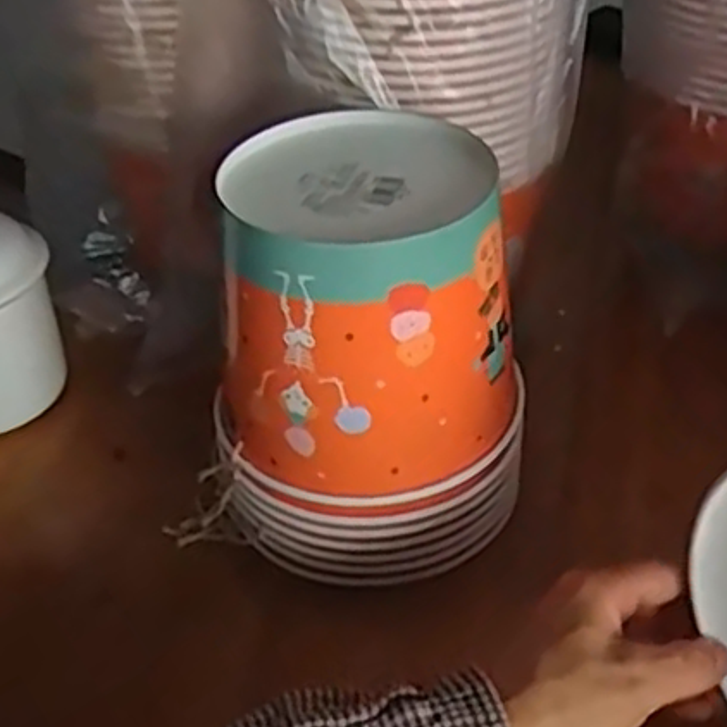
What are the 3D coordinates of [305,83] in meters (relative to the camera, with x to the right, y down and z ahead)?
(-0.030, -0.146, 0.529)

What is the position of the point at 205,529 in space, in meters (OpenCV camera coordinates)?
(-0.085, 0.089, 0.552)

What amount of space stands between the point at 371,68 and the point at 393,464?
0.204 m

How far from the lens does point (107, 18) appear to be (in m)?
0.595

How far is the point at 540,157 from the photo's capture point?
57.1 cm

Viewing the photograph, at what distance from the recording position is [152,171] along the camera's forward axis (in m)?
0.611

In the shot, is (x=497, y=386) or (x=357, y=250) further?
(x=497, y=386)

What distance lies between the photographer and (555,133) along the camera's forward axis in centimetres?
57.0

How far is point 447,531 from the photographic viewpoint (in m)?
0.514

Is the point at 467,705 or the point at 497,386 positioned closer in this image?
the point at 467,705

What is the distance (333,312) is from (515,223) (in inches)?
7.55

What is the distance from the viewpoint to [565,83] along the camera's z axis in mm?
559

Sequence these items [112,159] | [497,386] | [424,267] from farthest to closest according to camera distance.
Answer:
[112,159]
[497,386]
[424,267]

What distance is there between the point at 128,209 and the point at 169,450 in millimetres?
151

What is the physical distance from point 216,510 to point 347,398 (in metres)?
0.128

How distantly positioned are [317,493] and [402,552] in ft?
0.186

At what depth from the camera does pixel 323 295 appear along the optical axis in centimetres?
43.4

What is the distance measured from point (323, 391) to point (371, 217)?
0.081m

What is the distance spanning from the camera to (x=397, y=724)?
1.260 feet

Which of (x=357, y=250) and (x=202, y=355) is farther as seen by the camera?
(x=202, y=355)

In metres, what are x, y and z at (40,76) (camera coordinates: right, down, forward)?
(-0.203, -0.180, 0.640)

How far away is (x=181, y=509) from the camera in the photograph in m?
0.560

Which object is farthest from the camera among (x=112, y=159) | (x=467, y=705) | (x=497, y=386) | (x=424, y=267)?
(x=112, y=159)
